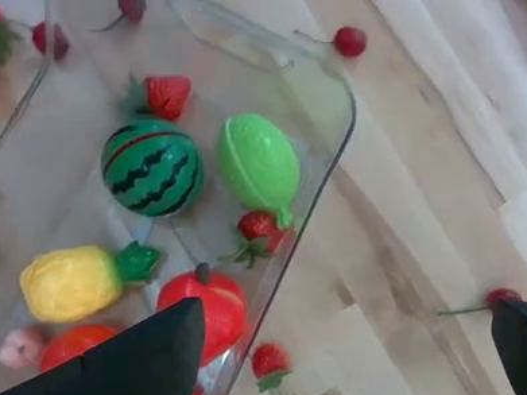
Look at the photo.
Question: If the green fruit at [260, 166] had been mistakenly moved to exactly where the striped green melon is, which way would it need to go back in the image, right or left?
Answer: Right.

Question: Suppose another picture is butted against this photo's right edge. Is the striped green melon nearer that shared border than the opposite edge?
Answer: No.

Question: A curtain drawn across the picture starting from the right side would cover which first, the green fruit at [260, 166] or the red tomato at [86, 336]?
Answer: The green fruit.

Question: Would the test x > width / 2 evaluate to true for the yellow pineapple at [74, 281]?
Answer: No.

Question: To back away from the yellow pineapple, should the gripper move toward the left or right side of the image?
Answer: Right.

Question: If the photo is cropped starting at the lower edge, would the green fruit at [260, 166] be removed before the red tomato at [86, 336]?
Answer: No.

